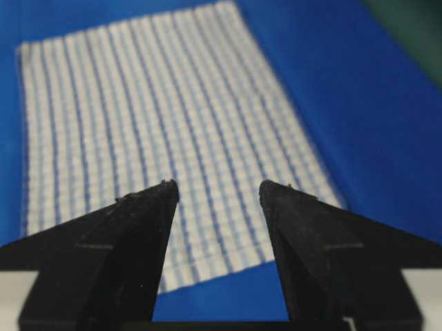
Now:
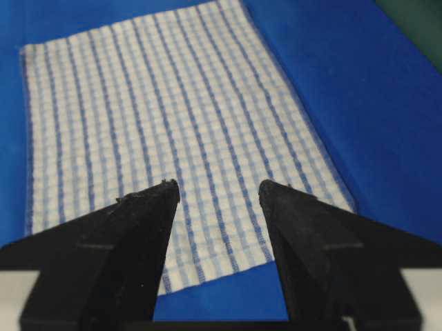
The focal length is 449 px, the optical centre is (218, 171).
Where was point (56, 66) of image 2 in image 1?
[52, 66]
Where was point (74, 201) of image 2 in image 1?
[70, 201]
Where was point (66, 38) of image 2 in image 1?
[63, 39]
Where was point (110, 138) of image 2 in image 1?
[106, 139]
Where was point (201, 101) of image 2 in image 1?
[196, 103]
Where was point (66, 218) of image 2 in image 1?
[62, 218]
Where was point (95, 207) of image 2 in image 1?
[91, 207]
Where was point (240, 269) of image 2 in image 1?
[234, 269]
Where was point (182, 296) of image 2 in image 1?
[177, 296]
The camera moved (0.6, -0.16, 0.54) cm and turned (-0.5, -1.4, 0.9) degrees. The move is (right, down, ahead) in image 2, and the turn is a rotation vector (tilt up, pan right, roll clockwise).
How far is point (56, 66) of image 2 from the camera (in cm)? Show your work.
In image 1: (52, 66)
Lens distortion: small
Corrected for the turn = (52, 66) rotated by (0.5, 1.4, -0.9) degrees = (62, 65)
Disparity in x = 62 - 56 = 6 px, too small to triangulate
Depth ~ 51.9 cm
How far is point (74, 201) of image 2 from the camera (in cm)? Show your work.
In image 1: (70, 201)
Lens distortion: small
Corrected for the turn = (70, 201) rotated by (0.5, 1.4, -0.9) degrees = (83, 199)
Disparity in x = 83 - 74 = 9 px, too small to triangulate
Depth ~ 39.9 cm
